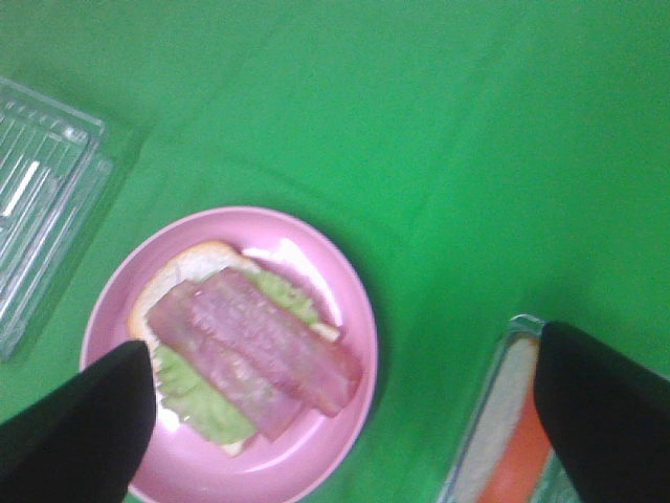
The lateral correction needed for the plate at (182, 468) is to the left.
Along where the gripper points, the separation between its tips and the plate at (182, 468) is 0.187 m.
